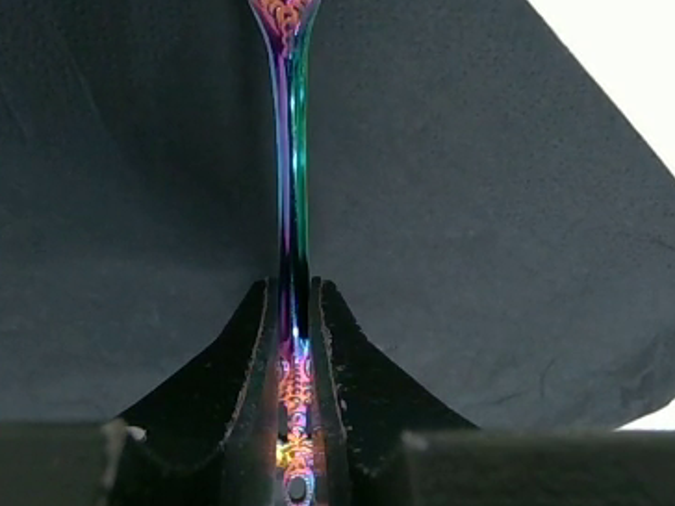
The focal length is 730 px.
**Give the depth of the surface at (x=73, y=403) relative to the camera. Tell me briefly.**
176 mm.

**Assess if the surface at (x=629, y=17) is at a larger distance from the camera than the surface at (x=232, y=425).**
Yes.

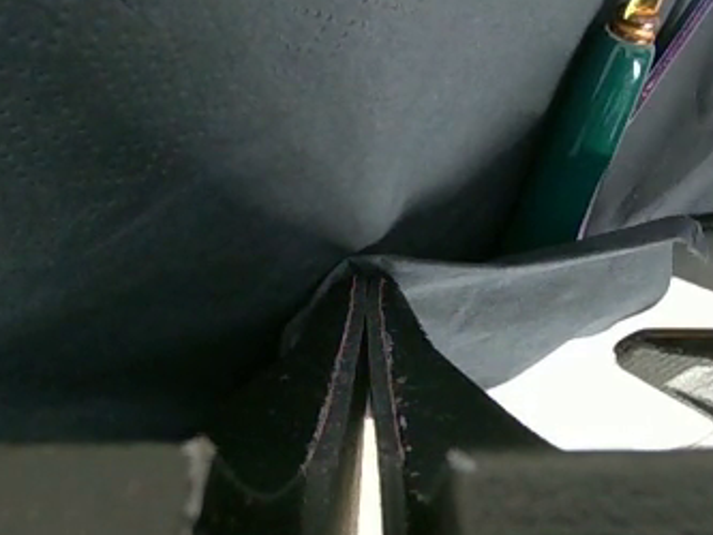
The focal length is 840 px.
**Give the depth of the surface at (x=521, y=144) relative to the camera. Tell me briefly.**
149 mm.

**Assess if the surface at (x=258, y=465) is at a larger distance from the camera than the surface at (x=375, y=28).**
No.

